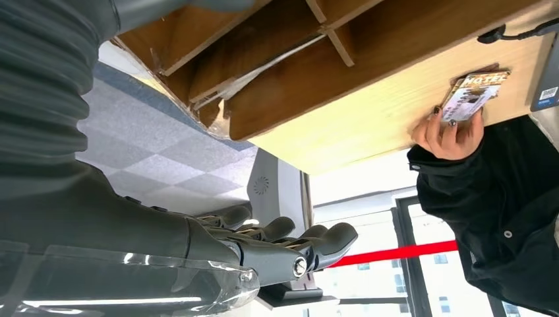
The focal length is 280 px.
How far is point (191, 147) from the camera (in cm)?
228.2
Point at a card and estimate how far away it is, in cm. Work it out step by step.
Pixel: (473, 92)
Edge pixels: (443, 114), (499, 69)
Size in the image = sqrt((499 - 443)**2 + (114 - 69)**2) = 72 px
Physical size ~ 9.0 cm
Distance = focal length * physical size / size in the image = 280 * 9.0 / 72 = 35.0 cm
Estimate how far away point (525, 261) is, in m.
0.55
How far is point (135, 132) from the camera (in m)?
2.03
